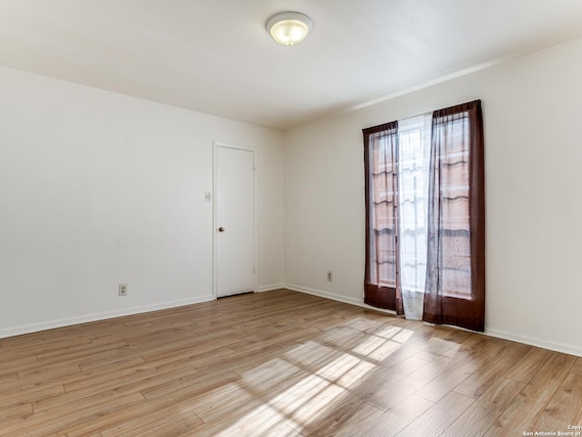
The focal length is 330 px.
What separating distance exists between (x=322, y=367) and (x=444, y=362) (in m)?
0.97

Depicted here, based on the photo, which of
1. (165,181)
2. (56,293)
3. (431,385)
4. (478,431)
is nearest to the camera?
(478,431)

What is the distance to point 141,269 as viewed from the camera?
4030mm

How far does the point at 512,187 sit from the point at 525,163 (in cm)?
24

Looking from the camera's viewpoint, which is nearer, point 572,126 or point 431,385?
point 431,385

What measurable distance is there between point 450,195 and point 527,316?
1.29 m

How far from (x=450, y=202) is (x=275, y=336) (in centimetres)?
225

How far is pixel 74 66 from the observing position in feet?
10.4

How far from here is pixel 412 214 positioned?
12.5 feet

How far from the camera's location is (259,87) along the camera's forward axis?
3.73m

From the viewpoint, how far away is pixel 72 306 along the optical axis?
3517 millimetres

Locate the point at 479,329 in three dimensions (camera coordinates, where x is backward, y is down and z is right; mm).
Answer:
(-3259, 1080, 1837)

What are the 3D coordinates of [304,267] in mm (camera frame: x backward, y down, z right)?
(-5226, 779, 205)

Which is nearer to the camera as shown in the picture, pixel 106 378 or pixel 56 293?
pixel 106 378

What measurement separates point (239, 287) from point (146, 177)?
209cm

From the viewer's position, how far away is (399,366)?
256 centimetres

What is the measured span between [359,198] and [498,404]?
2.79 metres

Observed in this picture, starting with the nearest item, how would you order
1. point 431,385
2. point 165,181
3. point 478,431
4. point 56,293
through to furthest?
point 478,431
point 431,385
point 56,293
point 165,181

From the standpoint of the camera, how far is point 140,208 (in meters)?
4.04

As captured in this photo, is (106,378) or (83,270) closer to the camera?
(106,378)

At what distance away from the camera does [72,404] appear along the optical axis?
78.4 inches

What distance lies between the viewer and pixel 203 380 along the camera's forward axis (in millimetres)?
2316

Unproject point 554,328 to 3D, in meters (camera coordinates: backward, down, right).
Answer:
(-2.87, 0.94, 2.26)
